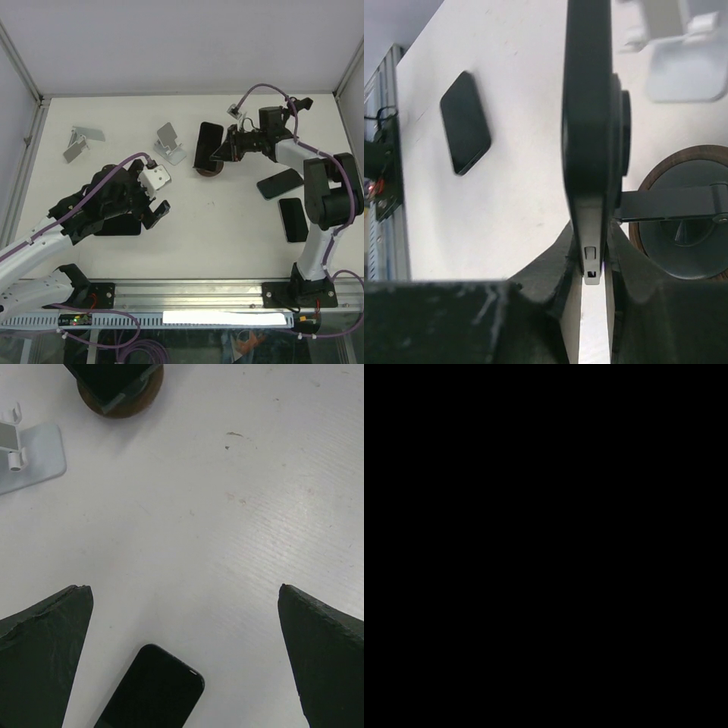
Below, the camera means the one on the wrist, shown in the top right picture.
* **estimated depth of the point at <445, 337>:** 1.3 in
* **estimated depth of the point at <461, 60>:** 20.5 in
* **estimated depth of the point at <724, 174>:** 7.1 in
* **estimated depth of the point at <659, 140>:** 9.7 in
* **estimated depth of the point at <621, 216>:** 6.5 in
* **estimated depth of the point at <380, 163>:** 22.6 in
